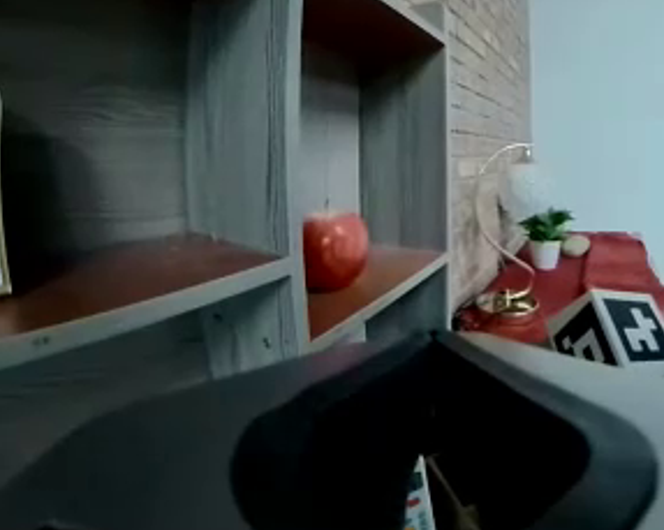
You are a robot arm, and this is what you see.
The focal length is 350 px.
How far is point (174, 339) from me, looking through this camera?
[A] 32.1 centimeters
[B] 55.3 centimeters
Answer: [A]
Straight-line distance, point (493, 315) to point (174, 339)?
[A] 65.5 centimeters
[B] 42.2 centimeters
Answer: [A]
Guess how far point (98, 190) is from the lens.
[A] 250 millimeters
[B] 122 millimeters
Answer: [A]
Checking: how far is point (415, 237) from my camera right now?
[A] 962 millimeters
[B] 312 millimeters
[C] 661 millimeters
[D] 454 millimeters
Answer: [D]
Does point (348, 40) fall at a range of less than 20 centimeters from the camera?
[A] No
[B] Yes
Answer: [A]
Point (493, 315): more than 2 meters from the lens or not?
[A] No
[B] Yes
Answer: [A]
